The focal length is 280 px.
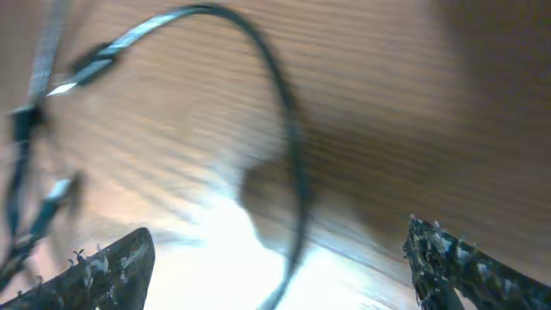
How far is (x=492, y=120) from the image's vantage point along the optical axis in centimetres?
10.6

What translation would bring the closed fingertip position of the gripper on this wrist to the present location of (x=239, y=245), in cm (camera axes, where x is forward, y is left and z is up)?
(4.2, 1.6, -1.0)

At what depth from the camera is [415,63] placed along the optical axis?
0.114 meters

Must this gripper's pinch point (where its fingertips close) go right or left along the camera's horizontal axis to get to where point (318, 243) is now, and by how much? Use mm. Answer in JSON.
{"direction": "right", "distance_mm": 21}

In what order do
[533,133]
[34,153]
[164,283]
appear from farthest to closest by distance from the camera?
[34,153], [164,283], [533,133]

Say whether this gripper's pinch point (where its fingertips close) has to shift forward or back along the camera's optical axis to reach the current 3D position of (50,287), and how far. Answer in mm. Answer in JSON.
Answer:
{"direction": "back", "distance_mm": 32}

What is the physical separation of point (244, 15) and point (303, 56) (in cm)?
3.7

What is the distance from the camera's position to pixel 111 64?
15.8 centimetres

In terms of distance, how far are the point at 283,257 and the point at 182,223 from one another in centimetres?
5.6

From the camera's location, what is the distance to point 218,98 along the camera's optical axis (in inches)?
5.48

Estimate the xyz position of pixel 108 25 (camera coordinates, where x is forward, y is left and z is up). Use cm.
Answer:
(15.9, 9.4, 7.4)

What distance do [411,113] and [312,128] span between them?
0.042 metres

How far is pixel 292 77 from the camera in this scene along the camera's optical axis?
128 mm

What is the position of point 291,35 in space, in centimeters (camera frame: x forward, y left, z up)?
(12.8, -0.9, 5.4)

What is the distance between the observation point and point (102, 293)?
7.7 cm

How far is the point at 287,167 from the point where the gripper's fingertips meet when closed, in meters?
0.045

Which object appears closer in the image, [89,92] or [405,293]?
[405,293]

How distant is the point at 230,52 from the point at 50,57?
122 mm

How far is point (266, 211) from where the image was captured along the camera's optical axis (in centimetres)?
13.2

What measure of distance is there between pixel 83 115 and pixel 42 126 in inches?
1.36

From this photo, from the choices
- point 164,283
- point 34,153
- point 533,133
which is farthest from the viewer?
point 34,153

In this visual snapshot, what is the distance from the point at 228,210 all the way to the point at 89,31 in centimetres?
13.4

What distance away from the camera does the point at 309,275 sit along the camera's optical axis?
4.99 inches

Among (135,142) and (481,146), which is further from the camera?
(135,142)

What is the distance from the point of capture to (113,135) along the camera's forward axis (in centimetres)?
15.8

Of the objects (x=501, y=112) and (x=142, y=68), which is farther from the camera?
(x=142, y=68)

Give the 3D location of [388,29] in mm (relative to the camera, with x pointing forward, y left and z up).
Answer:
(117, -49, 52)
